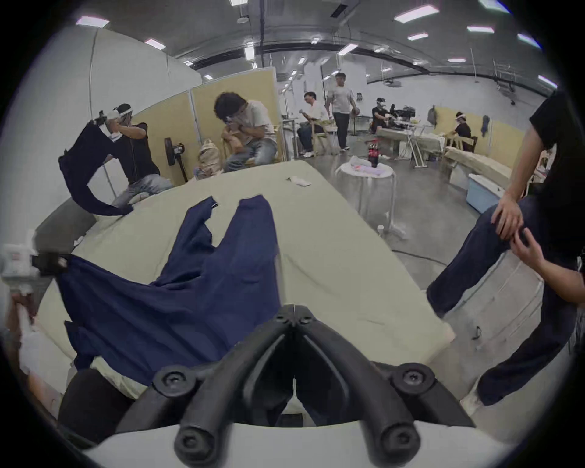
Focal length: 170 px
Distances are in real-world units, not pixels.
- Can you measure the spot at pixel 207,131 to the spot at pixel 334,142?
- 2.39 metres
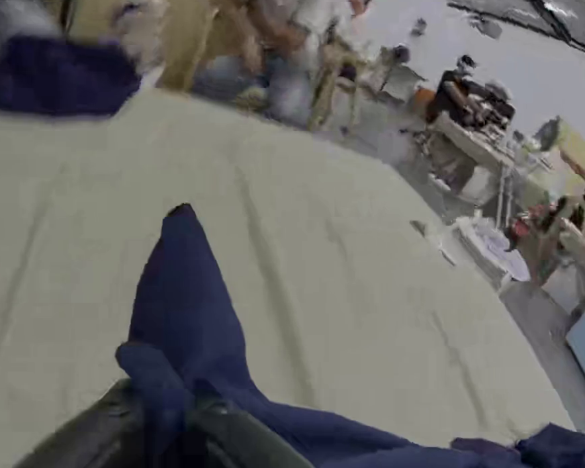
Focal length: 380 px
- Can you measure the spot at pixel 337,172 to the spot at pixel 473,186?
- 3.37 metres
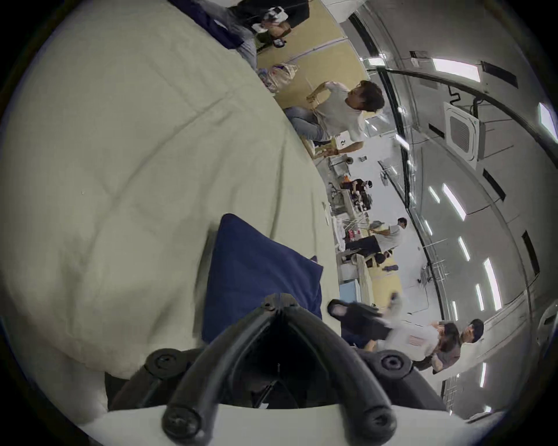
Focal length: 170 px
- Can you measure the spot at pixel 212,102 to the spot at pixel 376,296?
- 5.43 metres
